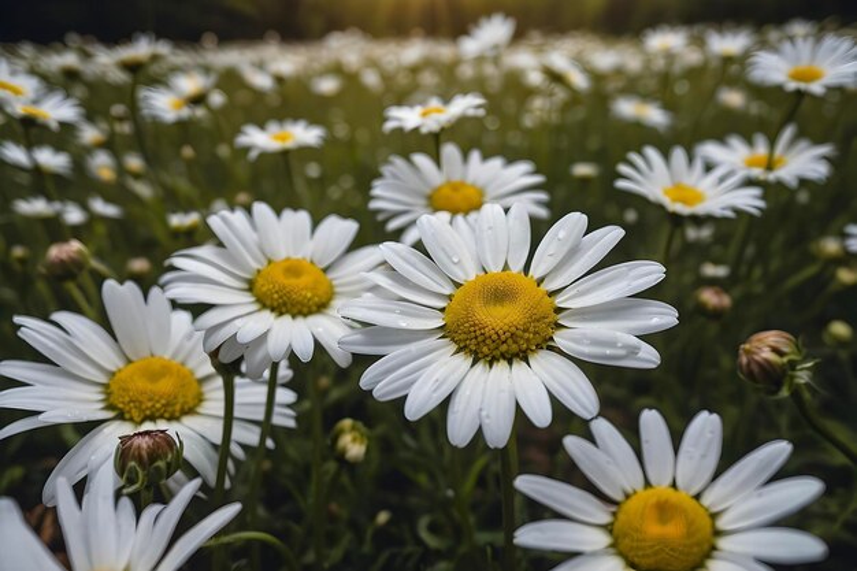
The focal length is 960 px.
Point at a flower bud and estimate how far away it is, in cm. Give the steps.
Location: (147, 459)
Edges: (117, 473), (181, 440)
Size in the image = √((181 - 117)² + (473 - 440)²) = 72 px
Actual size ≈ 1.0 cm
Distance = focal length × actual size / size in the image = 960 × 1.0 / 72 = 13.3 cm
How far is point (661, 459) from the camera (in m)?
0.132
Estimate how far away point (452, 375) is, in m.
0.139
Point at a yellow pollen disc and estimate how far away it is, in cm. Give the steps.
Location: (500, 316)
Edges: (444, 319), (555, 314)
Size in the image = √((555 - 444)² + (319 - 314)²) = 111 px
Actual size ≈ 1.7 cm
Distance = focal length × actual size / size in the image = 960 × 1.7 / 111 = 14.7 cm
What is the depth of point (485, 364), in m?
0.143
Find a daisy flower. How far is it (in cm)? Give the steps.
Location: (501, 319)
Edges: (340, 344), (668, 306)
Size in the image = √((668 - 340)² + (344 - 306)²) = 330 px
Actual size ≈ 5.0 cm
Distance = focal length × actual size / size in the image = 960 × 5.0 / 330 = 14.5 cm
